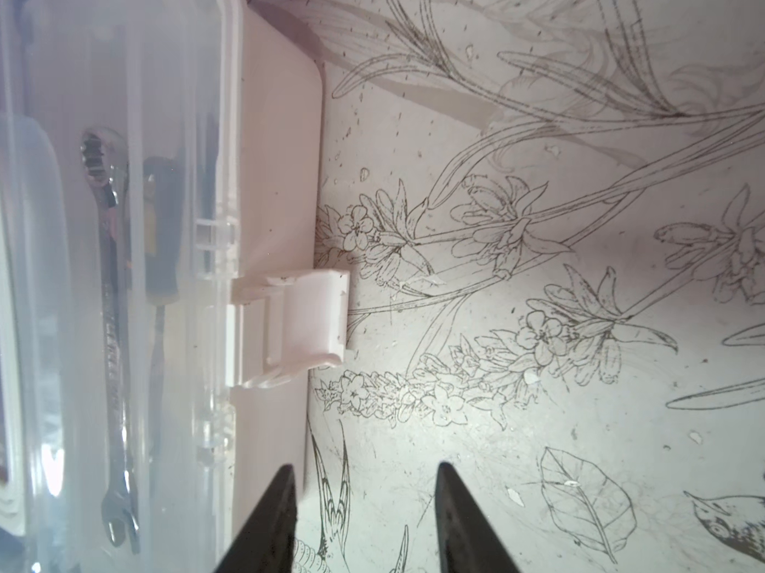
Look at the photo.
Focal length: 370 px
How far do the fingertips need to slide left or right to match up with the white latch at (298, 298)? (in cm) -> 3 left
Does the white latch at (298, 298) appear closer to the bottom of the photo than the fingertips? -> no
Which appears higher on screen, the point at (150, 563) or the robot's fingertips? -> the robot's fingertips
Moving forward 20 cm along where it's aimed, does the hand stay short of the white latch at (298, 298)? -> no
